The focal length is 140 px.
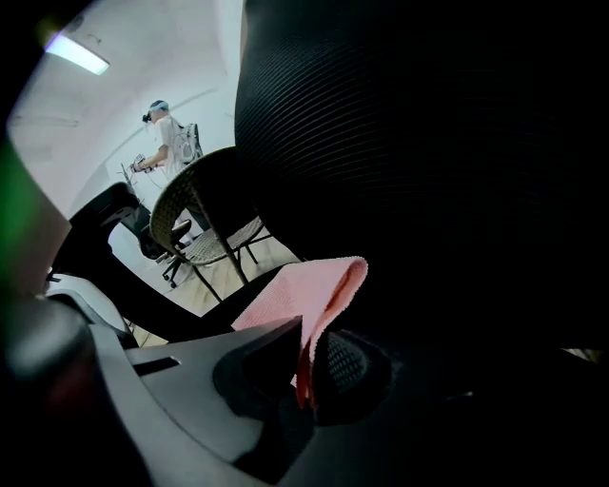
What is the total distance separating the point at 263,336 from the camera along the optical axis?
0.07 meters

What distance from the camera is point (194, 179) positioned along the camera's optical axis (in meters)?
0.31

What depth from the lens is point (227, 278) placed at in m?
1.12

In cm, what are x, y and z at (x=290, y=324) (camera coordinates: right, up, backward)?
(-1.2, -5.7, -9.1)

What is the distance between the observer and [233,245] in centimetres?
52.4

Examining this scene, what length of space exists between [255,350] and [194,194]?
44.0 centimetres

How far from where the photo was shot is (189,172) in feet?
0.94

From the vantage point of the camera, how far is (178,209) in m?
0.33

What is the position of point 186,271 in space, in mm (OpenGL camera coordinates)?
(-1339, -318, -1295)

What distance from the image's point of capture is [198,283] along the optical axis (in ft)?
3.64

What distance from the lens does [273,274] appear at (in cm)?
19.8
